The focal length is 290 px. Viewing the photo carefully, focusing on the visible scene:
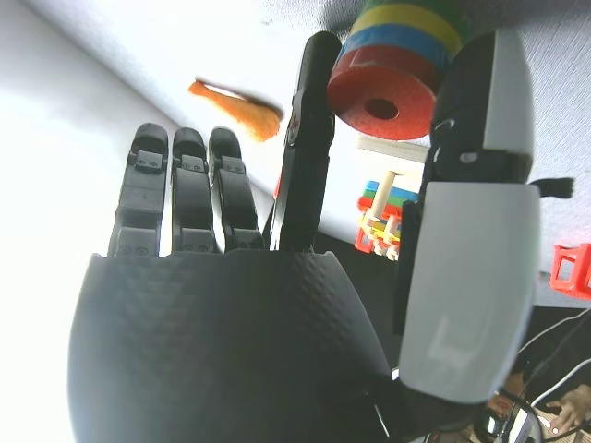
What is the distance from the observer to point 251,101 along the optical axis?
0.215m

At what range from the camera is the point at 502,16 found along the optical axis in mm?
85
